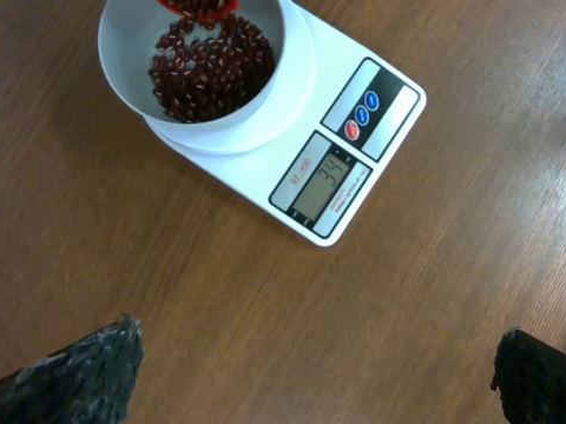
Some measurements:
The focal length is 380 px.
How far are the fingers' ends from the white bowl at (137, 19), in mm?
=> Roughly 273 mm.
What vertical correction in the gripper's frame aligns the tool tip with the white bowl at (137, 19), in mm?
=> In the gripper's frame, the vertical correction needed to align with the white bowl at (137, 19) is 77 mm up.
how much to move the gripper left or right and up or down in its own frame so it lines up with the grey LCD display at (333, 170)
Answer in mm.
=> The gripper should go 7 mm to the right and 30 mm down.
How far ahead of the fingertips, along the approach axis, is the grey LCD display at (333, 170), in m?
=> 0.214 m ahead.
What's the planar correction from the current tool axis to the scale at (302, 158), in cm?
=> To center the scale at (302, 158) on the tool axis, the gripper moves 1.7 cm to the left and 2.1 cm down.
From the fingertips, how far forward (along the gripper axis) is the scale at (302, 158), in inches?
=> 8.5 in ahead.
